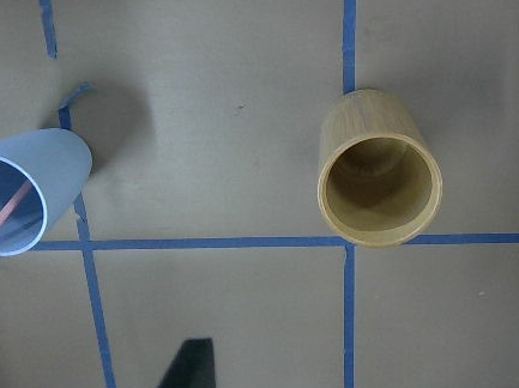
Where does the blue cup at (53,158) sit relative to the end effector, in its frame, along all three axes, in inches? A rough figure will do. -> left 9 inches; up 1 inch; forward 11 inches
